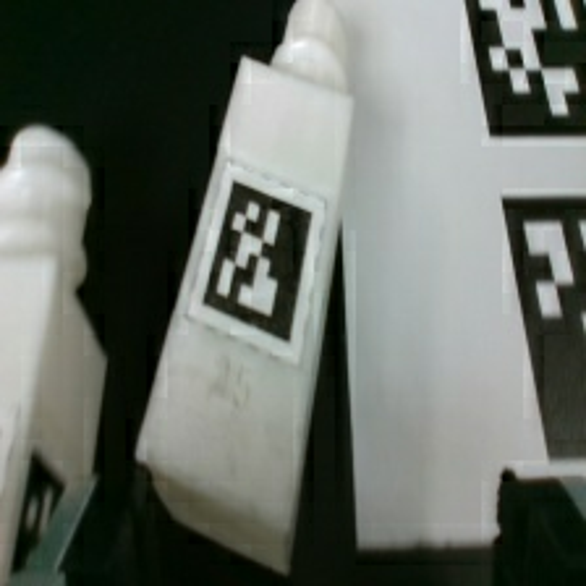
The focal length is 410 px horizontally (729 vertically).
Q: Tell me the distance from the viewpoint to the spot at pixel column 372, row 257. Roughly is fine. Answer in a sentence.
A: From where the picture was taken, the spot at pixel column 372, row 257 is about 128 millimeters away.
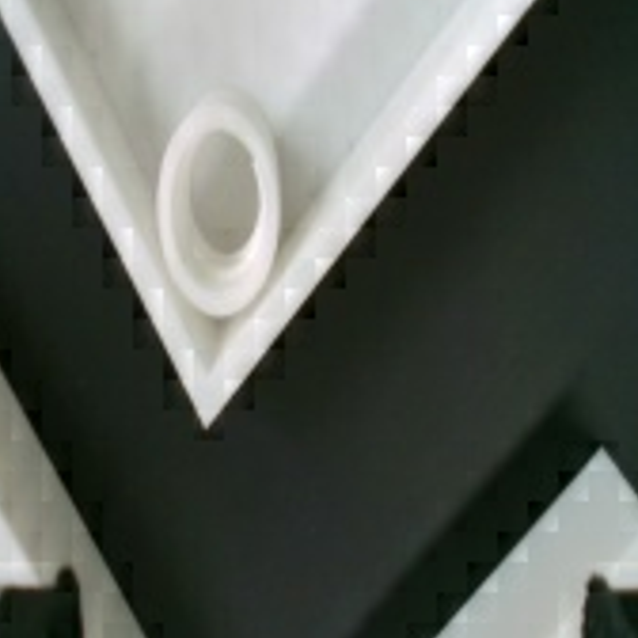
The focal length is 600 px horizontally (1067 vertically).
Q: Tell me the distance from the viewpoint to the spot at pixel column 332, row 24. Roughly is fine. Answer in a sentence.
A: From where the picture was taken, the spot at pixel column 332, row 24 is about 182 millimeters away.
